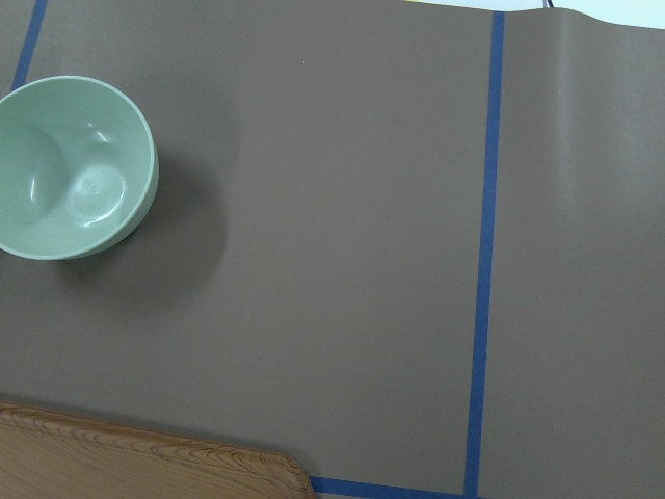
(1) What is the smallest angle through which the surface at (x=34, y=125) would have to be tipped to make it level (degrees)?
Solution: about 58°
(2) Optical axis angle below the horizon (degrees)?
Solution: about 77°
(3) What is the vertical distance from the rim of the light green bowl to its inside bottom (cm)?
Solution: about 5.1cm
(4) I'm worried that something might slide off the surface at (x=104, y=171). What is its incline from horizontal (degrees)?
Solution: about 10°
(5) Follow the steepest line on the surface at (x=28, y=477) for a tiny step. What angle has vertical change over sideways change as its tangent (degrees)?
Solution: about 1°
